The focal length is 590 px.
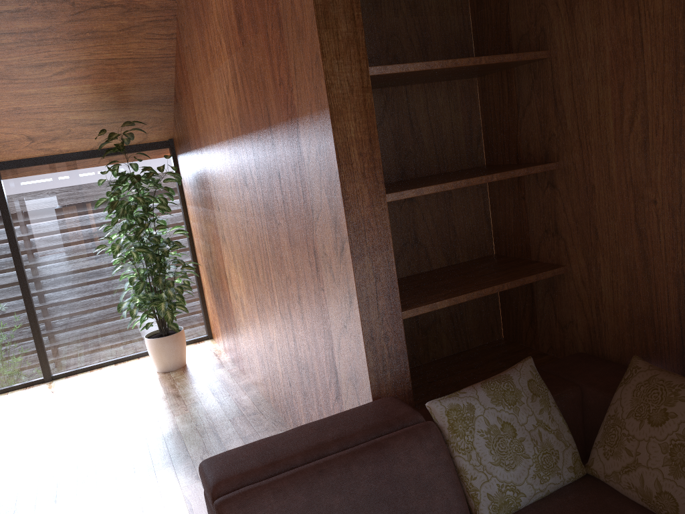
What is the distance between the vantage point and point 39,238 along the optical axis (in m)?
4.12

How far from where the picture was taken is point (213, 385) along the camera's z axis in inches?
145

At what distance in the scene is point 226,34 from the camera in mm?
2515

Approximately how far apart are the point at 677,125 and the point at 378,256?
0.92 meters

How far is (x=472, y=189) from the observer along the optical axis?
2453 mm

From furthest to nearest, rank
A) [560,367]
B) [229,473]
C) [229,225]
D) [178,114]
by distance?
[178,114], [229,225], [560,367], [229,473]

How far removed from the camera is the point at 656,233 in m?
1.79

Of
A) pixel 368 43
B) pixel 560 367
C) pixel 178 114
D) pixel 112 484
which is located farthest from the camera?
pixel 178 114

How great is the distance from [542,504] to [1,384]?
390 centimetres

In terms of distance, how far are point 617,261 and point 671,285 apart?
0.20 metres

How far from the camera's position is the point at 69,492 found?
264 cm

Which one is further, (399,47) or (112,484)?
(112,484)

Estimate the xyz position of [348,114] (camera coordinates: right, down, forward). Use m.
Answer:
(-0.01, -0.43, 1.74)

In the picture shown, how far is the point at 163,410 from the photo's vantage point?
3.41m

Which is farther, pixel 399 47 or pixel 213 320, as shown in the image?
pixel 213 320

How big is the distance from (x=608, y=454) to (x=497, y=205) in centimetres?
114

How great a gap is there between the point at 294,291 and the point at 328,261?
1.57 ft

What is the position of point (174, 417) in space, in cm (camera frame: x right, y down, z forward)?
(-98, 87, 328)

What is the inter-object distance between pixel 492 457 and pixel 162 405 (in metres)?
2.43

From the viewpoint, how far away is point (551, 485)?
5.24 feet

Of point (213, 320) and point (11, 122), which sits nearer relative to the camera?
point (11, 122)

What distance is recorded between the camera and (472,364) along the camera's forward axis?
237 centimetres

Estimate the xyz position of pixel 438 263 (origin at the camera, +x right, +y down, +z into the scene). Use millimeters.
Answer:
(353, 12, 2425)
